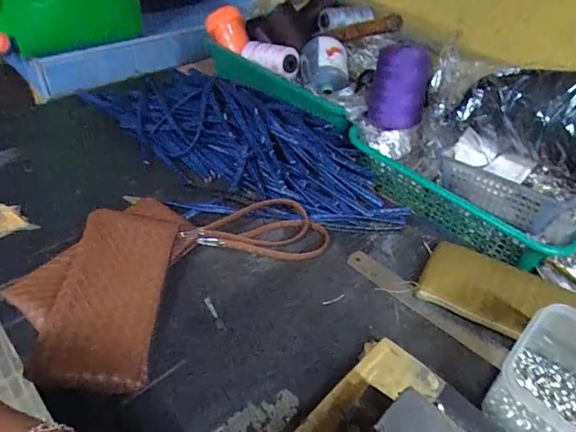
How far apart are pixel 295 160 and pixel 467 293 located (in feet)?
0.922

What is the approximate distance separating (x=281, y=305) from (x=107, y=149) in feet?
1.517

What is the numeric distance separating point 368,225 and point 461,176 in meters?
0.136

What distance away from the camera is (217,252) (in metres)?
0.537

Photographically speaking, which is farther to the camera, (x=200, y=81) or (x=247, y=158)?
(x=200, y=81)

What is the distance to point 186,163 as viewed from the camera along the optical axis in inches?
26.17

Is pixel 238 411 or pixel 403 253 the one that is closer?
pixel 238 411

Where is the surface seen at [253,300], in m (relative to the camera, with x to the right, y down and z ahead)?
(-0.041, 0.100, 0.502)

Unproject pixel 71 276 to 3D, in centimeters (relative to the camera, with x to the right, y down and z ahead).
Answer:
(-22.5, 6.4, 44.1)

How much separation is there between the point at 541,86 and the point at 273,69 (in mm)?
421

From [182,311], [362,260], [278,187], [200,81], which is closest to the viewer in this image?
[182,311]

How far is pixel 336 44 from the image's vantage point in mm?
748

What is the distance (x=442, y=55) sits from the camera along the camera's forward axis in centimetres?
60.9

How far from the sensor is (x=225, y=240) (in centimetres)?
54.1

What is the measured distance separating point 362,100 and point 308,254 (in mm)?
275

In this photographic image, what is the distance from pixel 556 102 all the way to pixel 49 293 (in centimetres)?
61.6

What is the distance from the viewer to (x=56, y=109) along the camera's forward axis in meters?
0.845

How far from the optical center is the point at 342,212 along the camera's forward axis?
601mm

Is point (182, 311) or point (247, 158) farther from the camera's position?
point (247, 158)

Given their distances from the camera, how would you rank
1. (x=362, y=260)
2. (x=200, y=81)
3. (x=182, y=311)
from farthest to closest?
(x=200, y=81) → (x=362, y=260) → (x=182, y=311)

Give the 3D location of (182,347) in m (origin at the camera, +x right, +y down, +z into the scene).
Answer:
(-0.110, 0.138, 0.444)

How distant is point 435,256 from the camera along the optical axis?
54.3 centimetres

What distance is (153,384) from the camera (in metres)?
0.405
